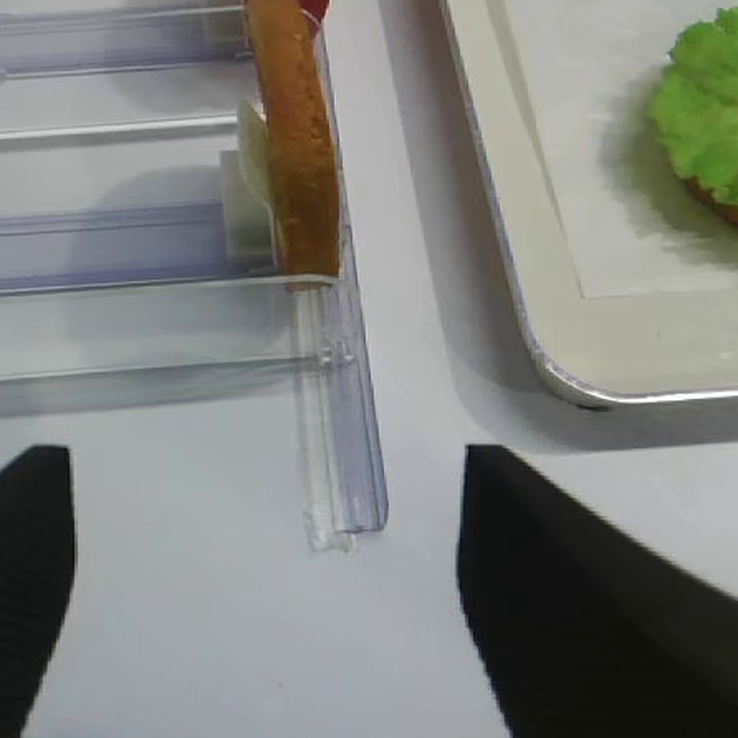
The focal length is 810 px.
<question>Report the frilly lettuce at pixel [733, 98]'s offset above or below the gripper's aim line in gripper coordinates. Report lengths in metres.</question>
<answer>0.034 m up</answer>
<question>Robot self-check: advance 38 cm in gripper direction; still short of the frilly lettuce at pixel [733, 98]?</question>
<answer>no</answer>
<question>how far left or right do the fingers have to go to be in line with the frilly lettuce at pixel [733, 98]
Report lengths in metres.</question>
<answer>0.176 m right</answer>
